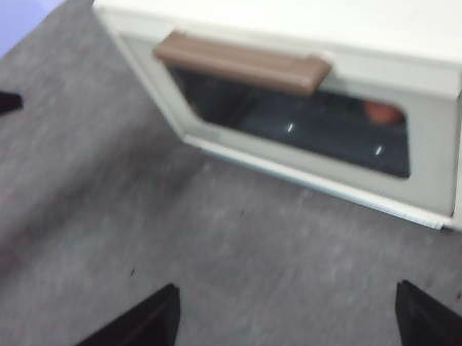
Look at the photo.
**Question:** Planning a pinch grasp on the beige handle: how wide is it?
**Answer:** Around 2.3 cm, I'd say.

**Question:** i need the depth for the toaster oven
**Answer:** Maybe 27.1 cm.

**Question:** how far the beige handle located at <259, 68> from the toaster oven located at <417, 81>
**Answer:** It's about 9.8 cm.

